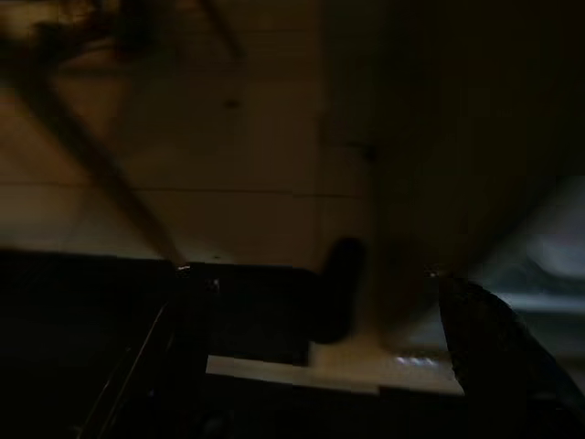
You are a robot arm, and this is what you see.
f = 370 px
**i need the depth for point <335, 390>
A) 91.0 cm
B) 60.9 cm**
B

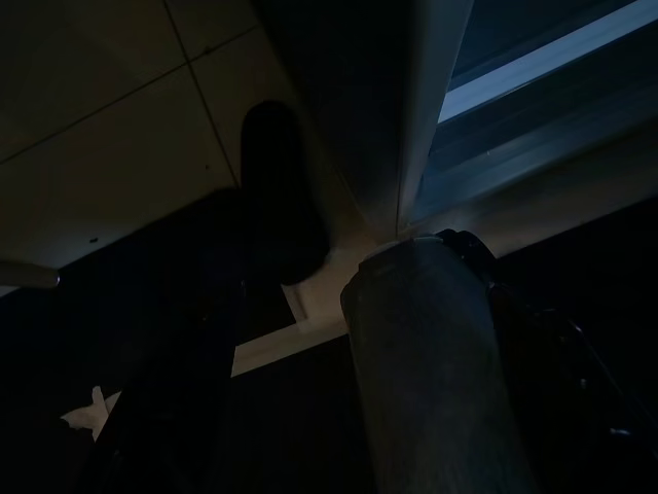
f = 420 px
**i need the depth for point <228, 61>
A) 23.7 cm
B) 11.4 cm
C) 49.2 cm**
C

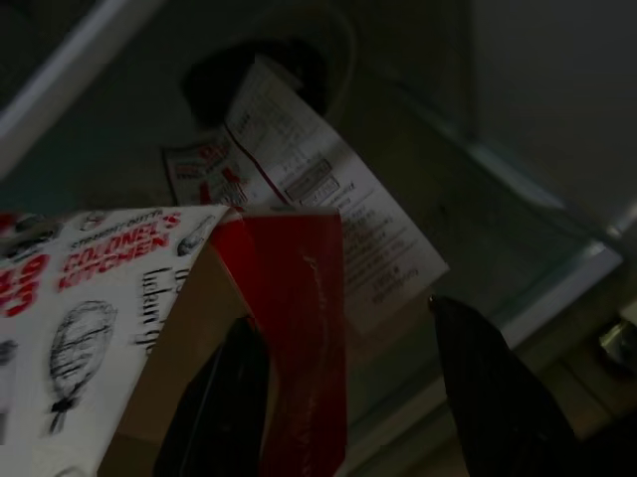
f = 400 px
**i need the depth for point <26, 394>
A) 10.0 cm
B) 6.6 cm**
A

